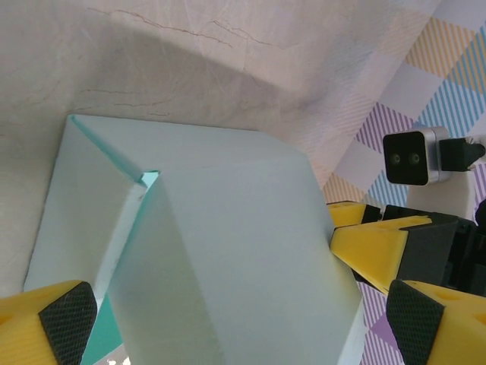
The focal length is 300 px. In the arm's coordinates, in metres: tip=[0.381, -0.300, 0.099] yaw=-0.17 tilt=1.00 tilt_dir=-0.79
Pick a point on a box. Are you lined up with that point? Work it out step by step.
Box: at (228, 227)
Spot straight below the gripper: (223, 282)
Offset right in the picture ~ 0.016 m
Offset up in the picture ~ -0.001 m
Picture right, in the arm's axes = (cos(yaw), sin(yaw)) = (cos(-0.17), sin(-0.17)) = (0.986, -0.169)
Picture up, in the arm's axes = (-sin(yaw), cos(yaw)) = (0.169, 0.986)
Move = offset right * picture right + offset up * picture up = 0.016 * (0.986, -0.169) + (-0.001) * (0.169, 0.986) = (0.016, -0.004) m
Goal = tip + move = (0.381, -0.300) + (0.016, -0.004) = (0.397, -0.304) m
Length of the move = sqrt(0.016**2 + (-0.004)**2) = 0.016 m
Lined up (within 0.02 m)? 0.016 < 0.02, so yes
